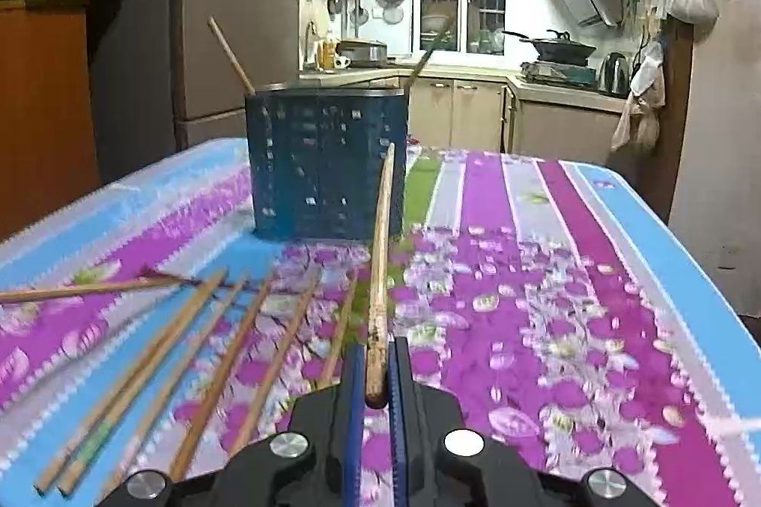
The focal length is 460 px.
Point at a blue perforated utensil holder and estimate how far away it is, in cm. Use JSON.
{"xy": [317, 144], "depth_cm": 39.5}
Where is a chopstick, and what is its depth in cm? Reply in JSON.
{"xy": [308, 293], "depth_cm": 35.0}
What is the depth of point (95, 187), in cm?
102.4
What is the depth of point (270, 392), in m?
0.249
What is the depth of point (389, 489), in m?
0.190
